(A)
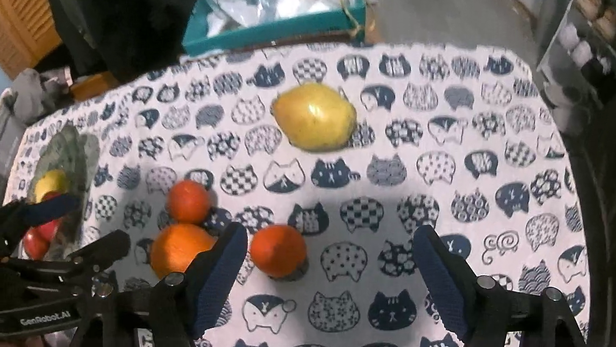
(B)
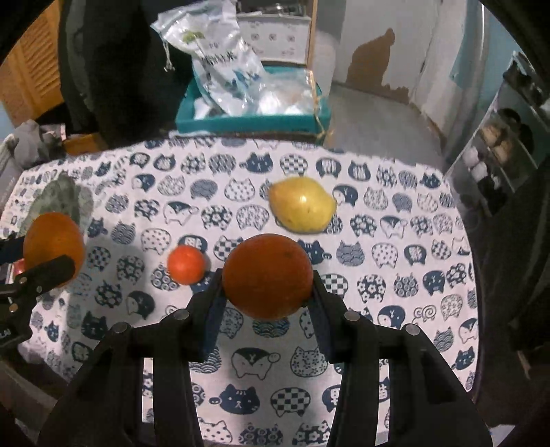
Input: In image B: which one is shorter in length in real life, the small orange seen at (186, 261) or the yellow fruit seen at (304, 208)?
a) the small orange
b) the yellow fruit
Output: a)
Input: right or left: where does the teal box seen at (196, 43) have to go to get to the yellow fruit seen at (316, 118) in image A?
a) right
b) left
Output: a)
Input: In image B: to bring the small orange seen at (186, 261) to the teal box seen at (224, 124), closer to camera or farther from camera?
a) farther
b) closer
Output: a)
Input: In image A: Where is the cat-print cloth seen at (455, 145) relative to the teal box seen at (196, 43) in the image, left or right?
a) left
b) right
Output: b)
